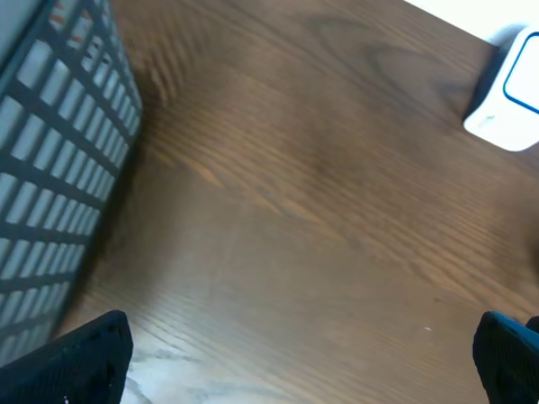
<question>What is the separation between the fingertips and the basket near column 30, row 168?</question>
<answer>about 212 mm</answer>
